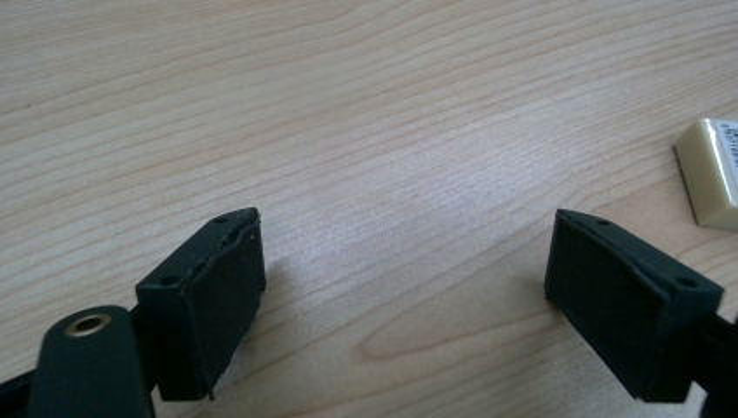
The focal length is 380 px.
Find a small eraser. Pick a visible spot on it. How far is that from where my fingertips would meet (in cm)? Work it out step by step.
Where the fingertips would meet: at (401, 234), depth ≈ 11.4 cm
Small eraser: at (705, 145), depth ≈ 11.2 cm
Ahead = object depth - fingertip depth = 11.2 - 11.4 = -0.2 cm
Right of the fingertips ≈ 9.1 cm
Down from the fingertips ≈ -2.7 cm
Distance = sqrt(ahead^2 + right^2 + down^2) = sqrt((-0.2)^2 + 9.1^2 + (-2.7)^2) = 9.5 cm
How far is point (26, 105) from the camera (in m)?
0.134
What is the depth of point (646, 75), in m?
0.142
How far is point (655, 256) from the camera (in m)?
0.067
